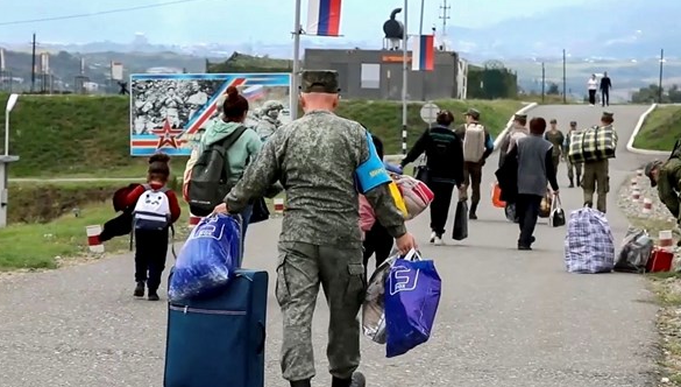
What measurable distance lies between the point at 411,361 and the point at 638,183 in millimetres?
32717

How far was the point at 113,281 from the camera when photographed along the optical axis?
15760 mm

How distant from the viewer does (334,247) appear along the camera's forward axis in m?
8.08

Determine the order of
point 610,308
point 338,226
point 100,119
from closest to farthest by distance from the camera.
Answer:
point 338,226 → point 610,308 → point 100,119

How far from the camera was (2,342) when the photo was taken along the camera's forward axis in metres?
11.1

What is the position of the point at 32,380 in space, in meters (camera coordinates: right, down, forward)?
(-1.95, 1.18, 9.42)

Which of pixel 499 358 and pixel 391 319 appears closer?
pixel 391 319

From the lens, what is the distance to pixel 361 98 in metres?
73.2

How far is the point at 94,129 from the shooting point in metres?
66.8

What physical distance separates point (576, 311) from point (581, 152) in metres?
9.46

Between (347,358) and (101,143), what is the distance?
2285 inches

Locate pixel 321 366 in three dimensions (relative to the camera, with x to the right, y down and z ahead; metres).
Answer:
(-0.13, 1.21, 10.41)

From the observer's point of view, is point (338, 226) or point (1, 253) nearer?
point (338, 226)

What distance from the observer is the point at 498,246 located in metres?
21.5

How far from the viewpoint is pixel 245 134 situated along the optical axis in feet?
36.8

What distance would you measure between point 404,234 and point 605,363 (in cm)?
331

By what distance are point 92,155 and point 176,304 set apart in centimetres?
5683

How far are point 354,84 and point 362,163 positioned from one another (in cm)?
6681

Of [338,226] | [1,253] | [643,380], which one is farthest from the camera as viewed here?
[1,253]

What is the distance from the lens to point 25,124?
67103mm

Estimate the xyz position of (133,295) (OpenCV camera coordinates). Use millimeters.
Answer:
(-1996, 981, 14365)

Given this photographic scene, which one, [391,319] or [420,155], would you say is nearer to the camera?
[391,319]

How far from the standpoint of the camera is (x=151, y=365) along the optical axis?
33.4ft
